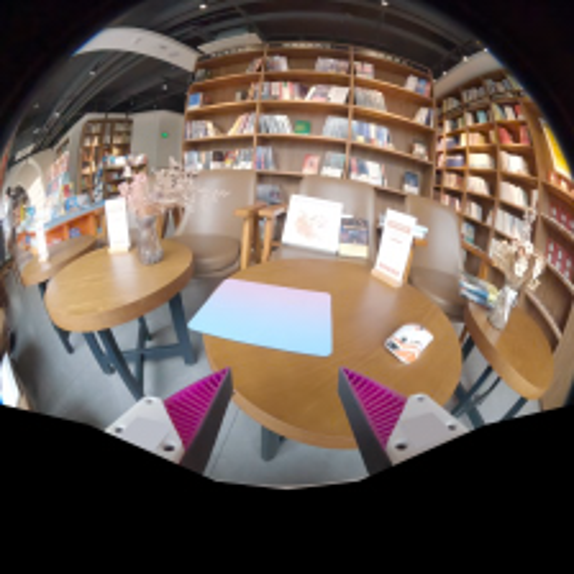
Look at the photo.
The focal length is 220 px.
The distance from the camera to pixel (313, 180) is 1181 millimeters.
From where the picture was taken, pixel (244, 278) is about 578 millimeters away.
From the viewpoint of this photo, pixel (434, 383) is 299 millimeters away.
